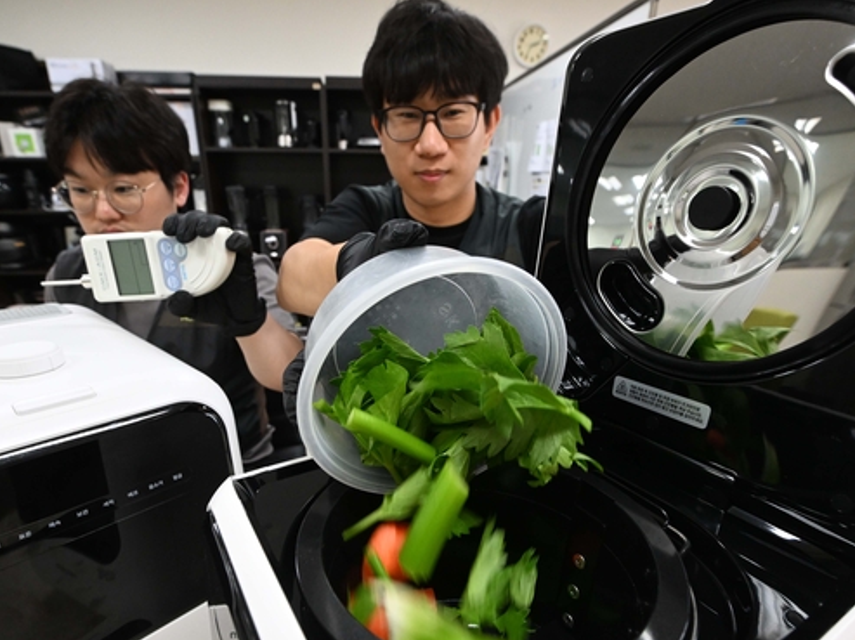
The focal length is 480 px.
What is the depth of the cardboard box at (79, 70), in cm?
229.1
